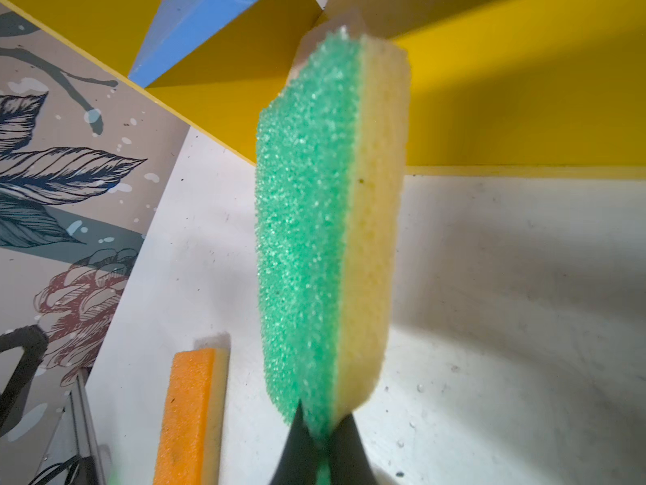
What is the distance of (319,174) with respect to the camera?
0.231 ft

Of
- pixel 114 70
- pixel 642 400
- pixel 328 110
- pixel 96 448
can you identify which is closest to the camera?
pixel 328 110

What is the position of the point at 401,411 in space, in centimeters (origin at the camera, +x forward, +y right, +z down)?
(15.2, 4.4, 8.7)

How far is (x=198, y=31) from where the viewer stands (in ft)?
0.435

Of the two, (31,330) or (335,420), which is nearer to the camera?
(335,420)

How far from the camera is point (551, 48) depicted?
14.4cm

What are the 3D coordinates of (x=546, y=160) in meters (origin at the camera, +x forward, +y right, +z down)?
(0.132, 0.110, -0.038)

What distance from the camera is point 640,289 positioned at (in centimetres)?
10.9

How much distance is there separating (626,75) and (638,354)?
0.113m

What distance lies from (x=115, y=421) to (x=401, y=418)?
16.67 inches

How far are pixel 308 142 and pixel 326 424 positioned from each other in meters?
0.070

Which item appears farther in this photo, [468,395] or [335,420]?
[468,395]

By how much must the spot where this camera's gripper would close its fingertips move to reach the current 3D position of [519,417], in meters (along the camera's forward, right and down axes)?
(0.026, 0.088, 0.023)

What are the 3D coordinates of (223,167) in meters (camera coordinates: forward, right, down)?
(0.395, -0.145, -0.103)

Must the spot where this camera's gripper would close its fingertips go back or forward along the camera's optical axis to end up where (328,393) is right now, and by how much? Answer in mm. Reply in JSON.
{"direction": "back", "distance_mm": 27}

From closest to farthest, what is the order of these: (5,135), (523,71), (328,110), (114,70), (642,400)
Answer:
(328,110) < (642,400) < (523,71) < (114,70) < (5,135)

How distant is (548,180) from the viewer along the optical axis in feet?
0.454

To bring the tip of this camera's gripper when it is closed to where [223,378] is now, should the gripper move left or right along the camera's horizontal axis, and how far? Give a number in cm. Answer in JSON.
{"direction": "left", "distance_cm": 9.0}

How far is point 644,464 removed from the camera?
9.7 centimetres

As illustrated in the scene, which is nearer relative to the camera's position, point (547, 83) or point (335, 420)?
point (335, 420)

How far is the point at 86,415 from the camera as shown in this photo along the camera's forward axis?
0.454 meters

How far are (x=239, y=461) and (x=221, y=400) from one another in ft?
0.157

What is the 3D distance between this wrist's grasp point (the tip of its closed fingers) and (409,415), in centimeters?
8.2

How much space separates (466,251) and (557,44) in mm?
112

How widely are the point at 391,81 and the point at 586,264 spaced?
0.411 feet

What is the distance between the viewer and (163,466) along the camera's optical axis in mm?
244

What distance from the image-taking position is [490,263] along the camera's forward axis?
0.476 feet
